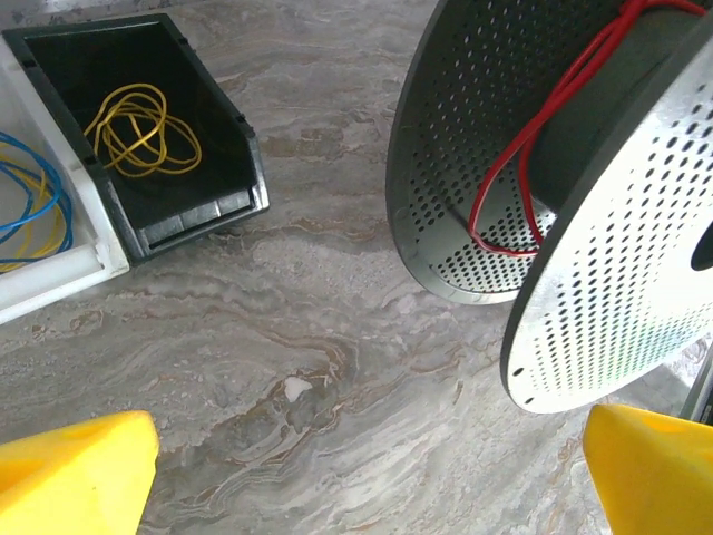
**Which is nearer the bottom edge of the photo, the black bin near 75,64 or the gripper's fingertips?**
The gripper's fingertips are nearer the bottom of the photo than the black bin near 75,64.

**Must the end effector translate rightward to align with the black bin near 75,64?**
nope

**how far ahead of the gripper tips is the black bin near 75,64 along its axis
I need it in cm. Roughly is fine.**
Around 30 centimetres forward.

